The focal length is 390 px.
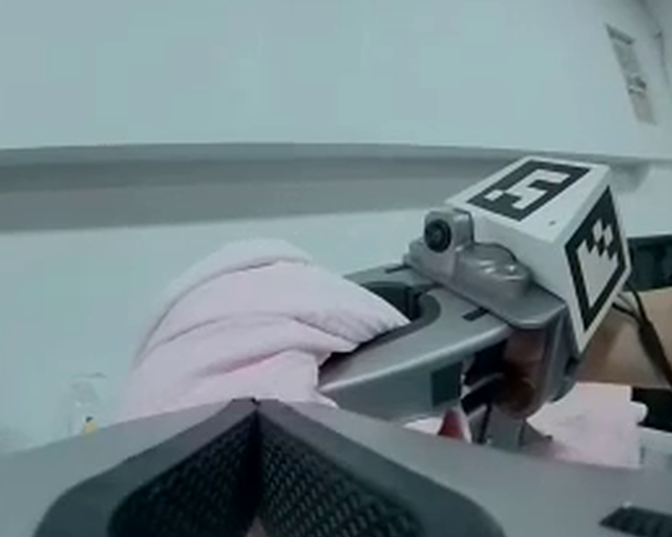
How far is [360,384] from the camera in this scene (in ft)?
0.495

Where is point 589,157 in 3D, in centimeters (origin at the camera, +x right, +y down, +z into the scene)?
(106.1, -42.2, 151.5)

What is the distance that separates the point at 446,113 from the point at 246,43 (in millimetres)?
611

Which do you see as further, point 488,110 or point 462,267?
point 488,110

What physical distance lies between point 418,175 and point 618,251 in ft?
3.506

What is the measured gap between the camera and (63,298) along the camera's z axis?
0.768m

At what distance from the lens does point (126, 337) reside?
2.750 feet

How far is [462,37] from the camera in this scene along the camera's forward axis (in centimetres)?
117.8

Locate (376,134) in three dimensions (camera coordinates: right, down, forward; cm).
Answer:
(11.1, -34.1, 98.9)

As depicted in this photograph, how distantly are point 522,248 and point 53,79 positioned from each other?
879mm

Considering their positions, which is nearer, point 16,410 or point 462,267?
point 462,267

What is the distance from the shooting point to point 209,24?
788mm

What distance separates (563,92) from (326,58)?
107.1cm

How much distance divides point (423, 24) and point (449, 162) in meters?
0.448

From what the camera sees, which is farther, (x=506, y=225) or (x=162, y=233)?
(x=162, y=233)

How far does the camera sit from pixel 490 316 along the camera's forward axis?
0.185 meters

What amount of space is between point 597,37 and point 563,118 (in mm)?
741

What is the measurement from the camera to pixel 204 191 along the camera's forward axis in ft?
3.028

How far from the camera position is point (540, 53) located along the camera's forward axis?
1384 mm

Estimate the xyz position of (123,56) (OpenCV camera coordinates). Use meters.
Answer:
(-0.447, -0.459, 0.694)

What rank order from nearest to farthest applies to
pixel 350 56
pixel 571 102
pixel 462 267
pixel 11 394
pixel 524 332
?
pixel 524 332 → pixel 462 267 → pixel 11 394 → pixel 350 56 → pixel 571 102

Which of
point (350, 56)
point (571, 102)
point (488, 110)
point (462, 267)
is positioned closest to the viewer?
point (462, 267)

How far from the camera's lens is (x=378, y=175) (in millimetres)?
1158
